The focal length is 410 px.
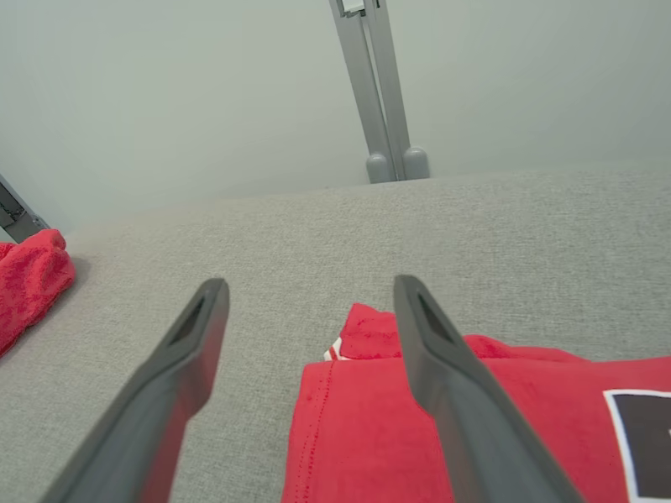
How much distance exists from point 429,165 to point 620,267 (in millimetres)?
508

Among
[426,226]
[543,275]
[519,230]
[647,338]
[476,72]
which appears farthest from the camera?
[476,72]

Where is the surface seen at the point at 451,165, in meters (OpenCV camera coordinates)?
(0.200, -0.150, 0.746)

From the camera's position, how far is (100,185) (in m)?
0.982

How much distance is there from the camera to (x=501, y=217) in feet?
1.133

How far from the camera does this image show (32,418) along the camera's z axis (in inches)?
12.52

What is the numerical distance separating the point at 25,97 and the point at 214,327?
1.056 metres

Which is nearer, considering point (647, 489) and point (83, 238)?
point (647, 489)

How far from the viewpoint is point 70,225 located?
3.638ft

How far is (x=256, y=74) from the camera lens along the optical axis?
2.316 feet

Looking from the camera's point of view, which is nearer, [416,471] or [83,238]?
[416,471]

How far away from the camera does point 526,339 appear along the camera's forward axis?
25.4 cm

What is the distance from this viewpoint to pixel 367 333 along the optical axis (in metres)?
0.248

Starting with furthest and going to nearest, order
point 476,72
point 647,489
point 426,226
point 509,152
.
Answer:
point 509,152 → point 476,72 → point 426,226 → point 647,489

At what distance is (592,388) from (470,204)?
21.7 centimetres

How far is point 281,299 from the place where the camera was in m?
0.336

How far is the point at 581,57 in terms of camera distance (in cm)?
58.9

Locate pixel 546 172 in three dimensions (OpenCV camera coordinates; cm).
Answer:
(19.0, -7.2, 39.6)

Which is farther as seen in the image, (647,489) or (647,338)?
(647,338)

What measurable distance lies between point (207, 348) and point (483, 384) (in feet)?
0.181

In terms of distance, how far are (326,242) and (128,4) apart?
0.602 m

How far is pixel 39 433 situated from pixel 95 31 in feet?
2.317

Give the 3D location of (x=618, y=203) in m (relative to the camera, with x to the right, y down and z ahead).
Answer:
(0.210, -0.036, 0.327)
